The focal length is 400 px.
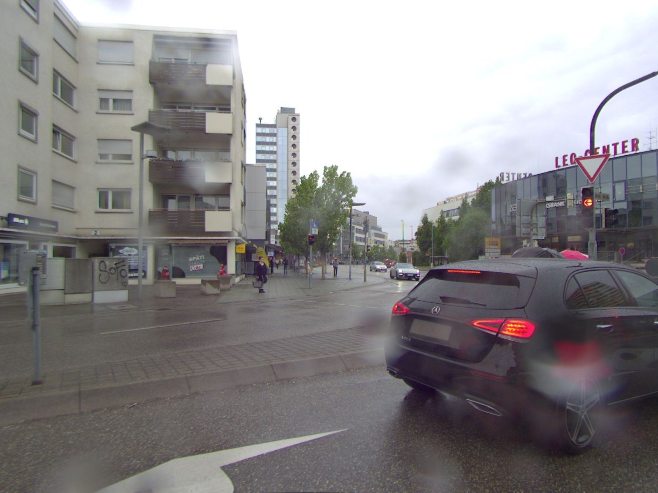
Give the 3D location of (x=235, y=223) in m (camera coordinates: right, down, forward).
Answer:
(-5.90, -1.40, 25.11)

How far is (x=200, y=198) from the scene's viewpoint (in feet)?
97.2

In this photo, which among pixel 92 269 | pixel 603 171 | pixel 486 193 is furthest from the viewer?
pixel 486 193

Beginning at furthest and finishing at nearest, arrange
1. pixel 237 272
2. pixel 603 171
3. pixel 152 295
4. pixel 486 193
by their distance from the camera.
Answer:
pixel 486 193 > pixel 237 272 > pixel 152 295 > pixel 603 171

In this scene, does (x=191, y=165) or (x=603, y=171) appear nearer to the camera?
(x=603, y=171)

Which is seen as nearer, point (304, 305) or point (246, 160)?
point (304, 305)

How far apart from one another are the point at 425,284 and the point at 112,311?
43.0 feet

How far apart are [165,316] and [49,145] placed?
12.0 m

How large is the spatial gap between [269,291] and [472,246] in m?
62.4

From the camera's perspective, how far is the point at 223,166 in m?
23.3

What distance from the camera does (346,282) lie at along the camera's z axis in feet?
72.7

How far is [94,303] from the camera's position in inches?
523

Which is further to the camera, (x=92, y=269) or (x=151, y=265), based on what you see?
(x=151, y=265)

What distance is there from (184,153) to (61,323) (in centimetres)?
1288

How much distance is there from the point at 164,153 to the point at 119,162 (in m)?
2.64

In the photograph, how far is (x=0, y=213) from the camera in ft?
52.9

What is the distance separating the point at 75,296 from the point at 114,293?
1222 millimetres

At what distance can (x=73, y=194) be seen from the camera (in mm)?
22367

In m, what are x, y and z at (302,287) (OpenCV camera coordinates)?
(-1.23, 1.77, 18.22)

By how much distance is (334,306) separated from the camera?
1151cm

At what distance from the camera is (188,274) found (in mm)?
23243

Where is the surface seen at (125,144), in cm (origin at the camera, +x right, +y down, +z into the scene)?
(-1177, -567, 2293)

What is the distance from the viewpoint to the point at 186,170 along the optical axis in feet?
76.9
